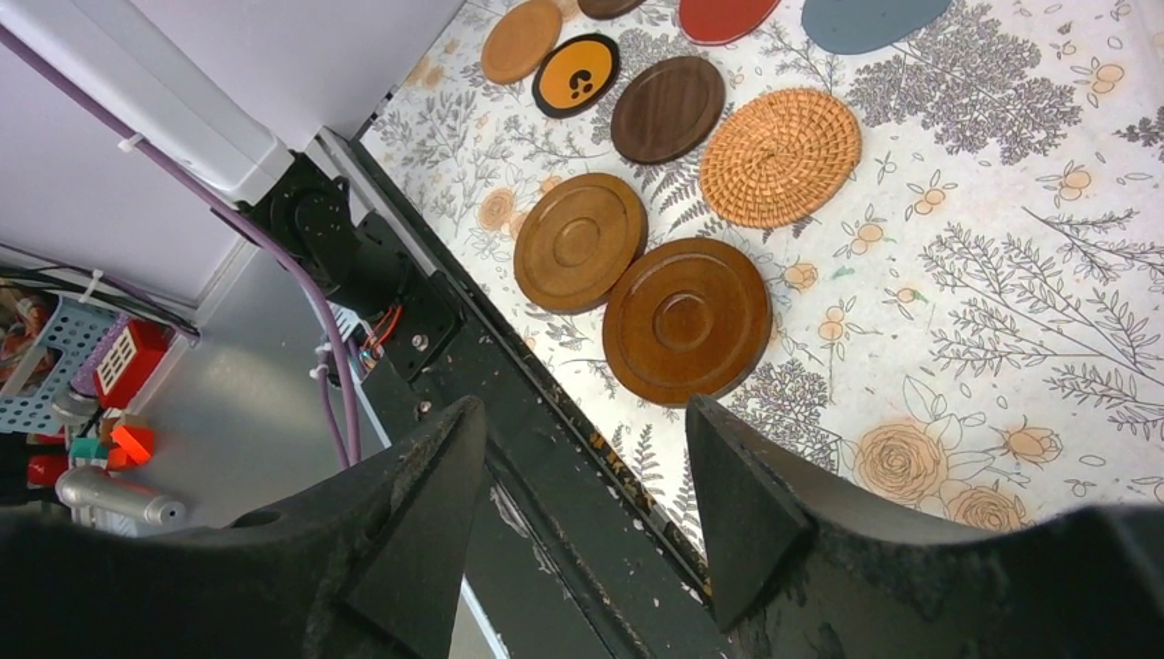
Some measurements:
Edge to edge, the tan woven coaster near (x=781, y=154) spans 0.098 metres.
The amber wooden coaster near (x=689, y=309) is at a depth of 0.372 metres.
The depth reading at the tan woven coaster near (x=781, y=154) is 0.371 metres.
